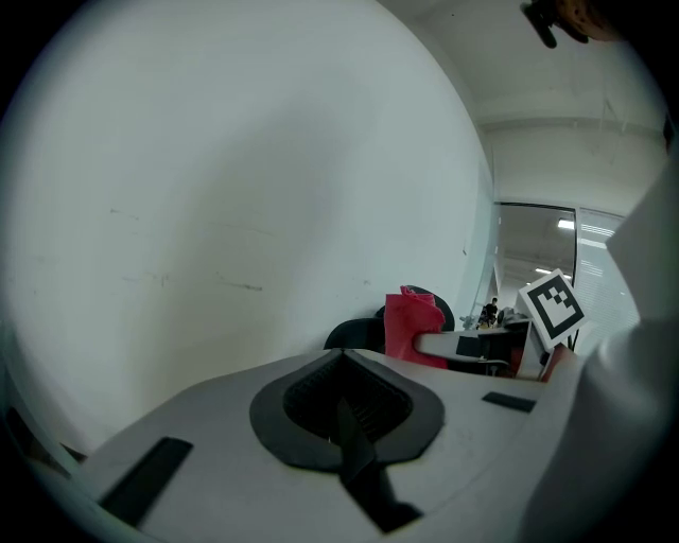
nearer item, the spot at pixel (340, 255) vs the spot at pixel (429, 216): The spot at pixel (340, 255).
pixel of the red cloth: (412, 328)
the spot at pixel (438, 363) to the chair at (354, 334) dist: 20.0 cm.
camera-to-spot at pixel (351, 151) distance: 32.2 cm.
